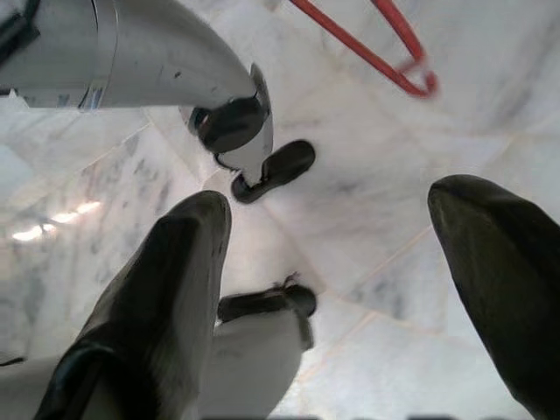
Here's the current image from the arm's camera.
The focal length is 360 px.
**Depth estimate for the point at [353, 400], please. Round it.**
Approximately 63 cm

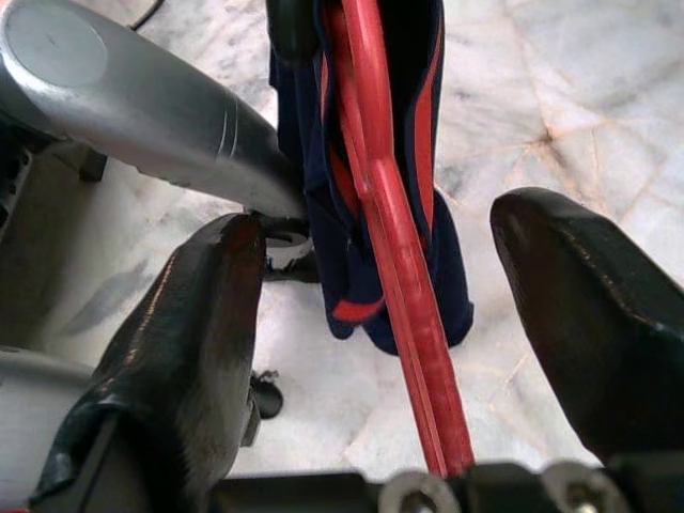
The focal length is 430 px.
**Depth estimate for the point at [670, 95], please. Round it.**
Approximately 79 cm

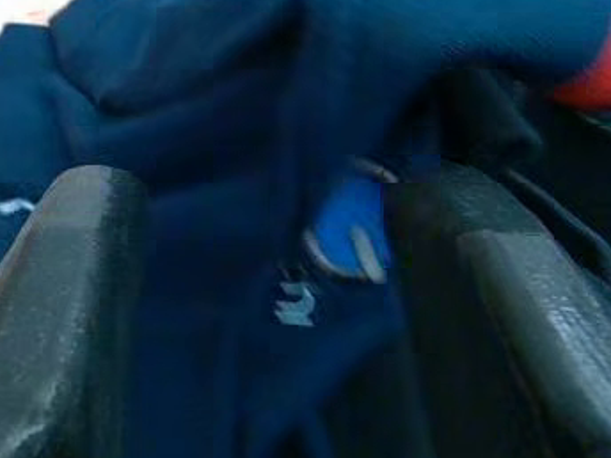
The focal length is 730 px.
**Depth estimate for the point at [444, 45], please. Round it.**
Approximately 11 cm

